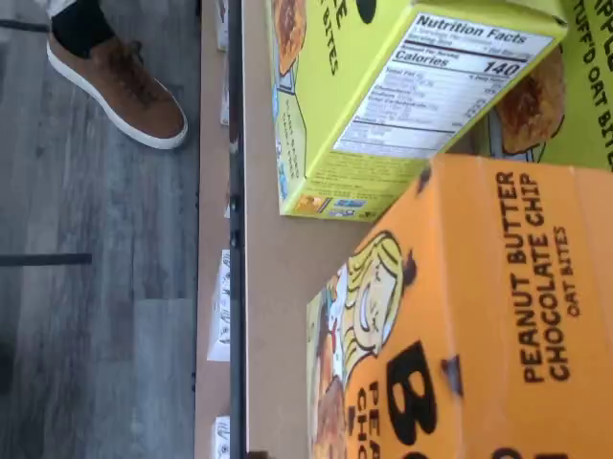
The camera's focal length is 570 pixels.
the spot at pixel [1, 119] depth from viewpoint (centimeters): 102.6
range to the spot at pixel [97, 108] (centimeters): 107.4
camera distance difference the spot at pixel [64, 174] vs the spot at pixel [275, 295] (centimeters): 74.9
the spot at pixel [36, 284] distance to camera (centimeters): 94.2
